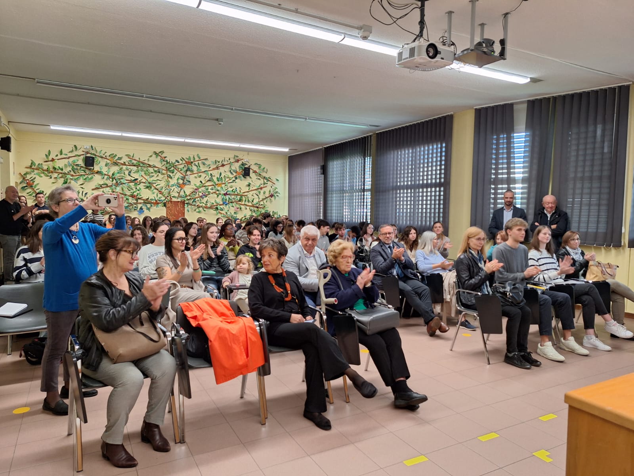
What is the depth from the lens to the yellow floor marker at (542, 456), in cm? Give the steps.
Opposite edges: (534, 451), (551, 461)
Real size across the line of sight ≈ 11.4 cm
Size in pixels = √((551 - 534)² + (461 - 451)²) = 20 px
Focal length ≈ 430 px
Depth = focal length · real size / size in pixels = 430 · 11.4 / 20 = 245.1 cm
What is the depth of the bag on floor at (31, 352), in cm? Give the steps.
Opposite edges: (35, 338), (35, 365)
Real size across the line of sight ≈ 25.0 cm
Size in pixels = 365 - 338 = 27 px
Depth = focal length · real size / size in pixels = 430 · 25.0 / 27 = 398.1 cm
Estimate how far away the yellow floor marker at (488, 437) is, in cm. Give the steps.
Opposite edges: (479, 440), (497, 433)
Real size across the line of sight ≈ 12.3 cm
Size in pixels = √((497 - 479)² + (440 - 433)²) = 19 px
Depth = focal length · real size / size in pixels = 430 · 12.3 / 19 = 278.4 cm
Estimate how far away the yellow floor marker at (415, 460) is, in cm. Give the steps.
Opposite edges: (404, 464), (426, 457)
Real size across the line of sight ≈ 13.1 cm
Size in pixels = √((426 - 404)² + (464 - 457)²) = 23 px
Depth = focal length · real size / size in pixels = 430 · 13.1 / 23 = 244.9 cm
